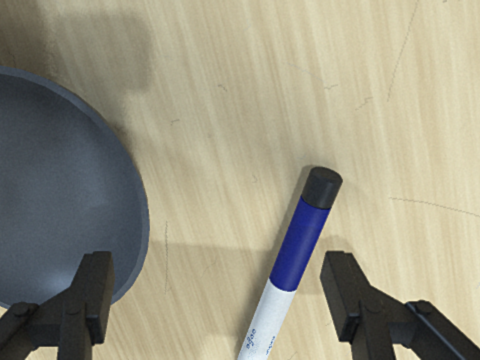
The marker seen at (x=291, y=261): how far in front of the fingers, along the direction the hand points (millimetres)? 21 mm
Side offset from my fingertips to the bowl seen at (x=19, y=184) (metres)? 0.090 m left
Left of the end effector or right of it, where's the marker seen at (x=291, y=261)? right
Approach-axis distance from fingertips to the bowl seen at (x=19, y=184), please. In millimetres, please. 64 mm
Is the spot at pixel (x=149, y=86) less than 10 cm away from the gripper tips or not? yes
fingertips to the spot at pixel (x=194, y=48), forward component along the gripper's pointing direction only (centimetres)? 6.2 cm
